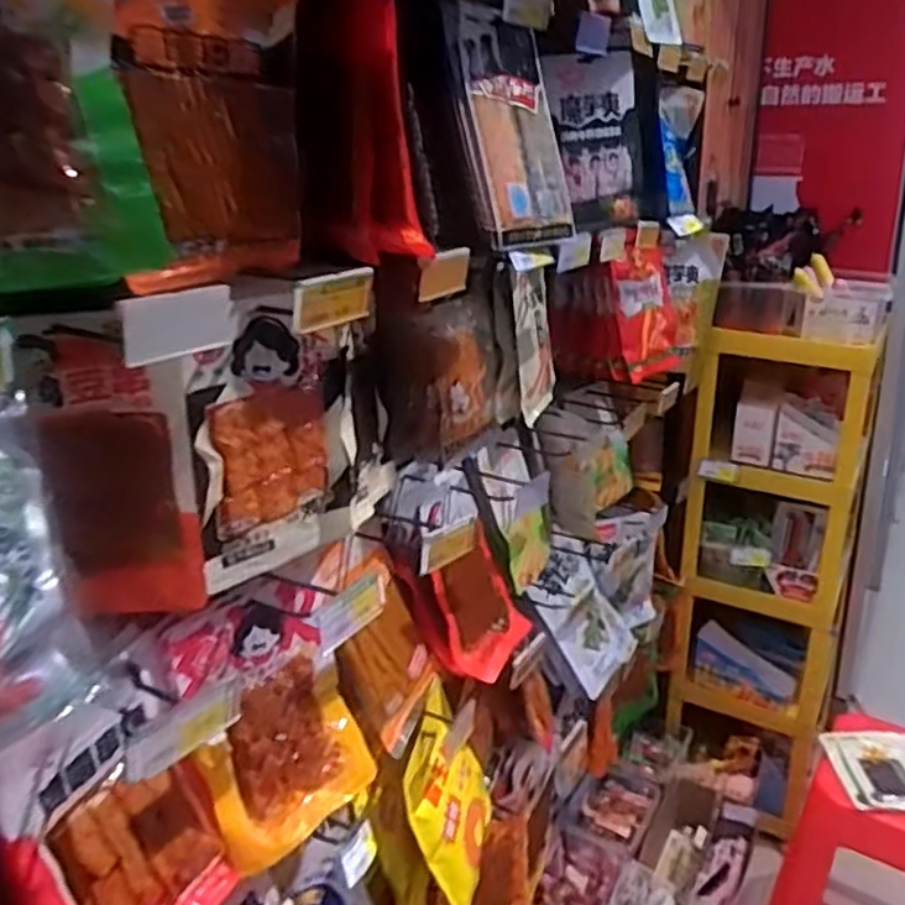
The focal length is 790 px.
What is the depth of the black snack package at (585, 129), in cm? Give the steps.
Edge pixels: (579, 55), (601, 227)
Actual size ≈ 25.9 cm
Apparent size = √((601 − 579)² + (227 − 55)²) = 173 px
Depth = focal length × actual size ÷ apparent size = 790 × 25.9 ÷ 173 = 118.3 cm
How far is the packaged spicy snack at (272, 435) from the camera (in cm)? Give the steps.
Edge pixels: (248, 301), (248, 561)
Actual size ≈ 24.1 cm
Apparent size = 561 − 301 = 260 px
Depth = focal length × actual size ÷ apparent size = 790 × 24.1 ÷ 260 = 73.2 cm
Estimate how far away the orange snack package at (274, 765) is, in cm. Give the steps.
Edge pixels: (331, 664), (240, 875)
Actual size ≈ 23.6 cm
Apparent size = √((331 − 240)² + (875 − 664)²) = 230 px
Depth = focal length × actual size ÷ apparent size = 790 × 23.6 ÷ 230 = 81.1 cm
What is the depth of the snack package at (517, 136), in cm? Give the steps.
Edge pixels: (479, 8), (530, 235)
Actual size ≈ 25.8 cm
Apparent size = √((530 − 479)² + (235 − 8)²) = 233 px
Depth = focal length × actual size ÷ apparent size = 790 × 25.8 ÷ 233 = 87.5 cm
